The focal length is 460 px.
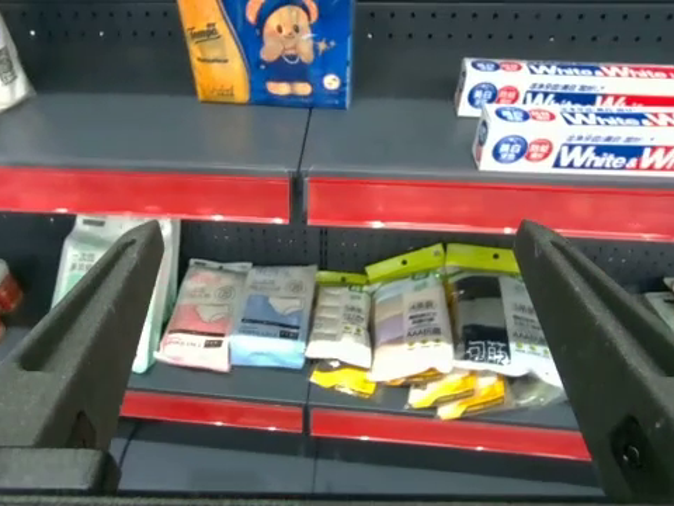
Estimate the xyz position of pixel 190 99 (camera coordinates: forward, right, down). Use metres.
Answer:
(0.477, -0.156, -0.162)

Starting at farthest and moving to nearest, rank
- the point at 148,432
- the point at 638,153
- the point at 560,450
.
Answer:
the point at 148,432 → the point at 560,450 → the point at 638,153

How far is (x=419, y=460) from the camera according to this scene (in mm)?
993

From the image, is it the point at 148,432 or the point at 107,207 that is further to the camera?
the point at 148,432

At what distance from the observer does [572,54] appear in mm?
569

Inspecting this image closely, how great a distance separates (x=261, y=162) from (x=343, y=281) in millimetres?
445

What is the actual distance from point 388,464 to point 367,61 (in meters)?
0.800

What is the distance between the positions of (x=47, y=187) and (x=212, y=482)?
75.0cm

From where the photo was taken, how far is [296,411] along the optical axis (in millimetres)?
671

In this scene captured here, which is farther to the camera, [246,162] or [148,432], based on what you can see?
[148,432]

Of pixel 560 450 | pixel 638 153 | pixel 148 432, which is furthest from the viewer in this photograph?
pixel 148 432

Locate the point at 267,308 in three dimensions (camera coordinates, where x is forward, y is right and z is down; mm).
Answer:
(737, -114, 89)

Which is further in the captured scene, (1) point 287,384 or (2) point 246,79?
(1) point 287,384

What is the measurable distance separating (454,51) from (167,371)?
0.598 metres

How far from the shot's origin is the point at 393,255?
0.813 m

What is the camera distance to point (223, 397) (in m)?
0.672

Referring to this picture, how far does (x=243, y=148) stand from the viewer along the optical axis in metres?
0.405

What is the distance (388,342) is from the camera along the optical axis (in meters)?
0.693

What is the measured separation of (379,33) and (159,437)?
0.896 meters

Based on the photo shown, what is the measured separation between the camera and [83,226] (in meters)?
0.738

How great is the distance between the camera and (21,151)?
40.1 centimetres

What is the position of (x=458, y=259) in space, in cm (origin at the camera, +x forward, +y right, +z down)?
(74.3, 18.6, 1.0)

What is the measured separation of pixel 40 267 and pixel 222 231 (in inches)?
14.89
